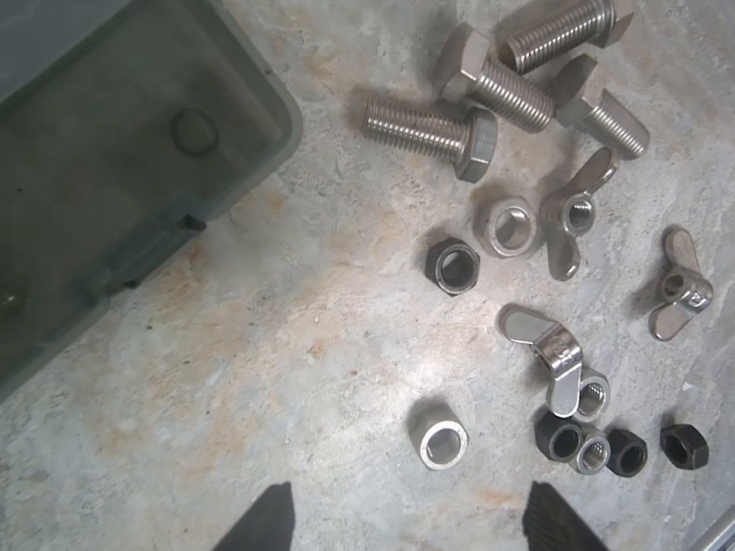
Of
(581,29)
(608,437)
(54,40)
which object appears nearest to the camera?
(54,40)

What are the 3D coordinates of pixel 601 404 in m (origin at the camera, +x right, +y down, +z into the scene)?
(0.120, 0.062, 0.189)

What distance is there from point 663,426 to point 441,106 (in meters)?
0.21

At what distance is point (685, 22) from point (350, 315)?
0.20m

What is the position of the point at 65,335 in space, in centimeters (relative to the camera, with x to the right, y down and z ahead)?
(-10.5, 2.0, 15.2)

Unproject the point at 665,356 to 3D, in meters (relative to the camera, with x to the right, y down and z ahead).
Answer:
(0.169, 0.043, 0.205)

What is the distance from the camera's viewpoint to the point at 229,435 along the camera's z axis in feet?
0.56

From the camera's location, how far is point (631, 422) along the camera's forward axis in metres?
0.21

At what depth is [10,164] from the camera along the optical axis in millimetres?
139

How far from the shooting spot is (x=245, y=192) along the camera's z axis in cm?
14.7

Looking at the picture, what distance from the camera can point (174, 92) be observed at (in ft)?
0.47

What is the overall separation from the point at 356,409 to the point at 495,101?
0.14 m

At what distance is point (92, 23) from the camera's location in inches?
5.07

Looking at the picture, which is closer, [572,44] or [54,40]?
[54,40]

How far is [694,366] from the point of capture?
0.21 meters

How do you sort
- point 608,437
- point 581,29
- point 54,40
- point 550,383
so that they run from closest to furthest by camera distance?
point 54,40
point 581,29
point 550,383
point 608,437

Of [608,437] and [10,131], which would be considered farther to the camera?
[608,437]

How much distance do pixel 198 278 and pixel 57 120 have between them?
0.06 metres

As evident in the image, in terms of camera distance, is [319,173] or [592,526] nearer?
[319,173]

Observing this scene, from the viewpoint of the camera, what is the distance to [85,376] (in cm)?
15.6

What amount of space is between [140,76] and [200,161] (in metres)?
0.03

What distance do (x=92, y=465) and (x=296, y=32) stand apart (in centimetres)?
16.9

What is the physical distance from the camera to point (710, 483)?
0.23 metres
